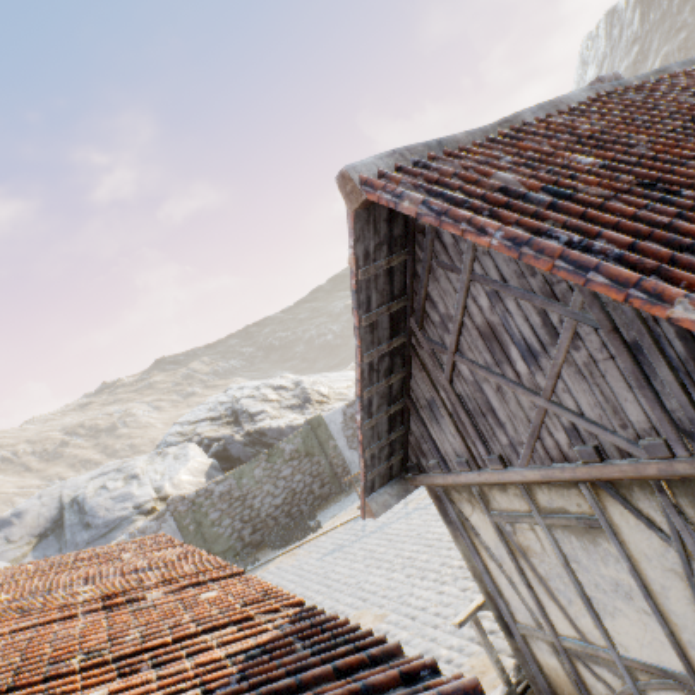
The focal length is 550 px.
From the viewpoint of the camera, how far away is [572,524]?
17.5 ft

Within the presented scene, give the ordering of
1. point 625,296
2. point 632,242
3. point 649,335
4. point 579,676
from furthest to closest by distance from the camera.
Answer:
point 579,676 > point 649,335 > point 632,242 > point 625,296

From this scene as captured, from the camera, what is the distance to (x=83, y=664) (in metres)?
4.15

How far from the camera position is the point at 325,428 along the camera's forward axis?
931 inches

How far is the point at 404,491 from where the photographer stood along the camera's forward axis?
690 centimetres

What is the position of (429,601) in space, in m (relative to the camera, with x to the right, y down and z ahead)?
(1.52, 4.70, 10.97)

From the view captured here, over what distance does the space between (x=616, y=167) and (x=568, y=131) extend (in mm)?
955

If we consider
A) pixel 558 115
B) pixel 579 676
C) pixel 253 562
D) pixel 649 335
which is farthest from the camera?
pixel 253 562

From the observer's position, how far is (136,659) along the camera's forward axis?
13.6 feet

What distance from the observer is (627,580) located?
5.15m

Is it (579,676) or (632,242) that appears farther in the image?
(579,676)

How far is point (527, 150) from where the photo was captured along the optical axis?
15.2ft

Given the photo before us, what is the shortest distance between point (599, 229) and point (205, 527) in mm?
20256

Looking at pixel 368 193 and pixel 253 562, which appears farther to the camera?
pixel 253 562

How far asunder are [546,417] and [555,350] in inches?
27.5

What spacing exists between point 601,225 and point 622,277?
685 millimetres

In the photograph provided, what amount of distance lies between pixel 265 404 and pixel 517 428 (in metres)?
27.9

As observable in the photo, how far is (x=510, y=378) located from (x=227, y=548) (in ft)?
61.4

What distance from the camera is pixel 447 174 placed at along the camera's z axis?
13.9 ft

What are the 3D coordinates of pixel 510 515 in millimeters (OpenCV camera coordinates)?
(1690, 1722, 6052)

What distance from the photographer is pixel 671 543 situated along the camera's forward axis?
4538 mm

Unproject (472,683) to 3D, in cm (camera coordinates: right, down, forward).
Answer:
(58, 157, 282)

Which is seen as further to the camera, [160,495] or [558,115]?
[160,495]
